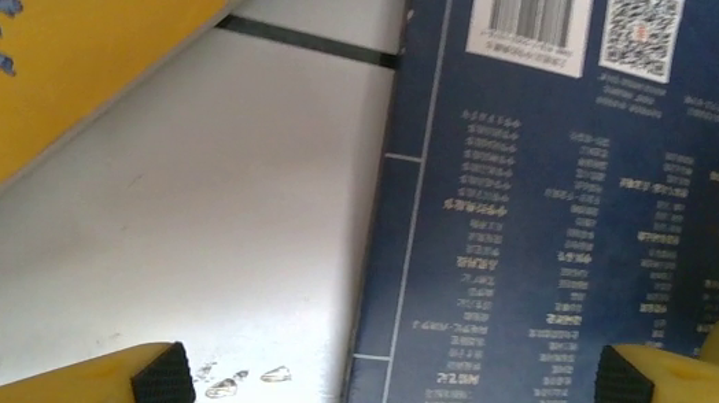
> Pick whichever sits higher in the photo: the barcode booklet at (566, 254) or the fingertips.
The barcode booklet at (566, 254).
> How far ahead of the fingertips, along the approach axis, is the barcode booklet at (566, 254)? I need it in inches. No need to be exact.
Approximately 2 in.
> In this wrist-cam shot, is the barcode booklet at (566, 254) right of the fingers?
Yes.
